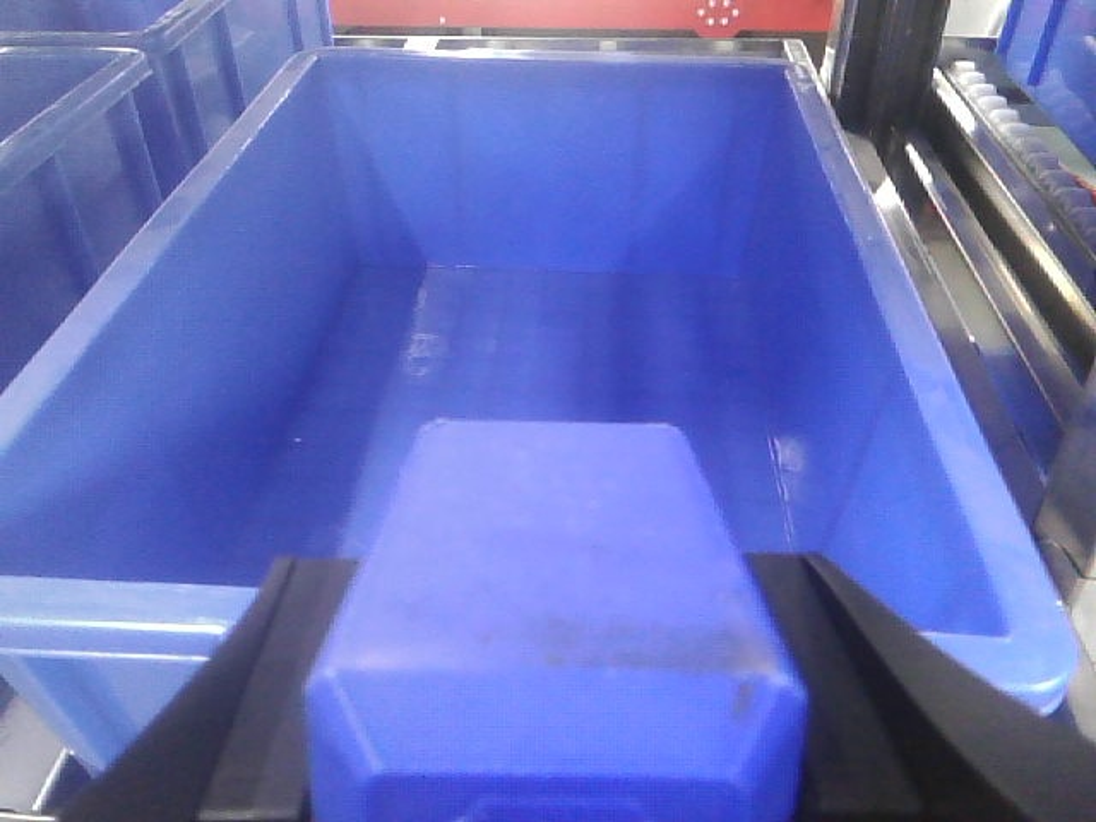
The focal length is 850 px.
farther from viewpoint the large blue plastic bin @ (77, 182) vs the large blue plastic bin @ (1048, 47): the large blue plastic bin @ (1048, 47)
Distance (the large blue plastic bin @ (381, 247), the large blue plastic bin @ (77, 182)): 210 mm
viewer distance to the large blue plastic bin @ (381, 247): 666 mm
